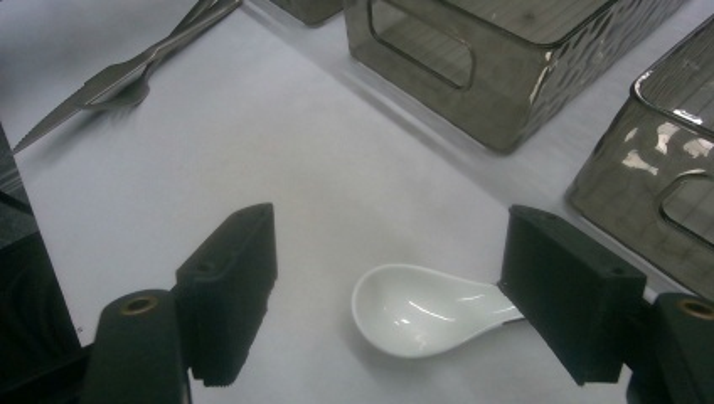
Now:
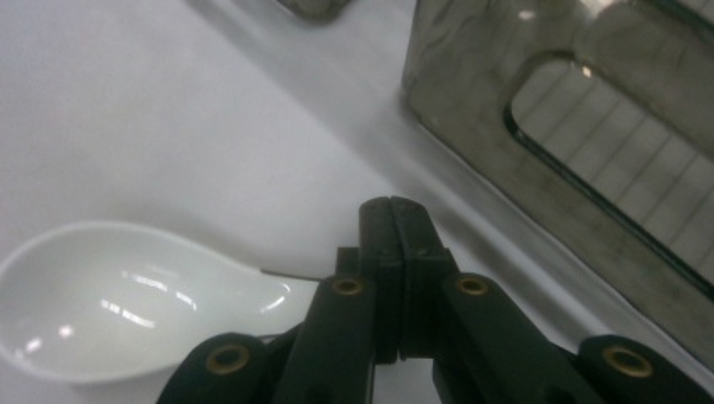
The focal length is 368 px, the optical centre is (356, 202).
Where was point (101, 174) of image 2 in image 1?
[377, 235]
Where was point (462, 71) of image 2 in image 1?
[627, 184]
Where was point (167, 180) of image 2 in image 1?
[418, 242]
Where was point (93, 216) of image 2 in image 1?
[374, 260]
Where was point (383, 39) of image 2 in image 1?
[546, 165]
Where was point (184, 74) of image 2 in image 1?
[422, 180]
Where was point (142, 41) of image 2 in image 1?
[394, 160]
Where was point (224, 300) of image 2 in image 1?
[465, 317]
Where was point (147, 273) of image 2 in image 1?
[416, 295]
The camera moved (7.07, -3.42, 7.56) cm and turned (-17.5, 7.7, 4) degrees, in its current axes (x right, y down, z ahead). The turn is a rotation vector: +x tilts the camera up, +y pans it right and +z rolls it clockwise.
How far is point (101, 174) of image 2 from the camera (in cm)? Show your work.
In image 1: (377, 235)
Lens distortion: small
Without the rotation = (377, 235) rotated by (17.5, -7.7, -4) degrees = (325, 121)
Disparity in x = 325 - 101 = 224 px
Pixels from centre = 325 - 356 = -31 px
Depth = (focal length * move right - pixels from centre * move ahead) / disparity = (368 * 7.07 - (-31) * 7.56) / 224 = (2601.76 - (-234.36)) / 224 = 2836.12 / 224 = 12.7 cm
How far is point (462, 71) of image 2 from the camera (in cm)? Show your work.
In image 1: (627, 184)
Lens distortion: small
Without the rotation = (627, 184) rotated by (17.5, -7.7, -4) degrees = (567, 55)
Disparity in x = 567 - 462 = 105 px
Pixels from centre = 567 - 356 = 211 px
Depth = (focal length * move right - pixels from centre * move ahead) / disparity = (368 * 7.07 - 211 * 7.56) / 105 = (2601.76 - 1595.16) / 105 = 1006.6 / 105 = 9.6 cm
